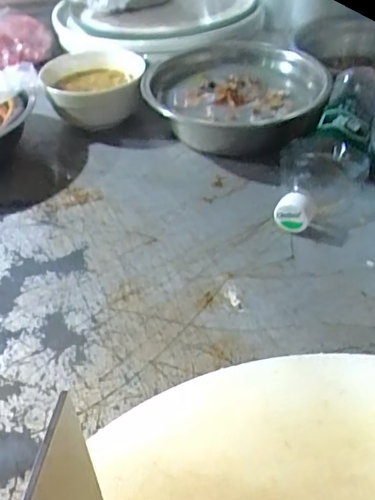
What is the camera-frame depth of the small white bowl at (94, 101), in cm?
63.0
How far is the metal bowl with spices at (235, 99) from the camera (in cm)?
60.9
